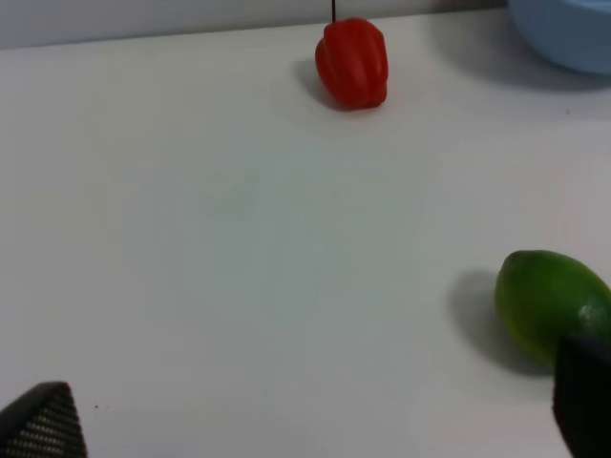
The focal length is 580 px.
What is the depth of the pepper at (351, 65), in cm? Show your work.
Actual size: about 8.0 cm
Opposite edges: (345, 20), (358, 108)
Apparent size = sqrt((358 - 345)^2 + (108 - 20)^2) = 89 px
Depth = focal length * actual size / apparent size = 580 * 8.0 / 89 = 52.1 cm
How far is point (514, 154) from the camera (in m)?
0.501
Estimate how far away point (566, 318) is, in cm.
33.3
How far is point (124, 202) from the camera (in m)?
0.485
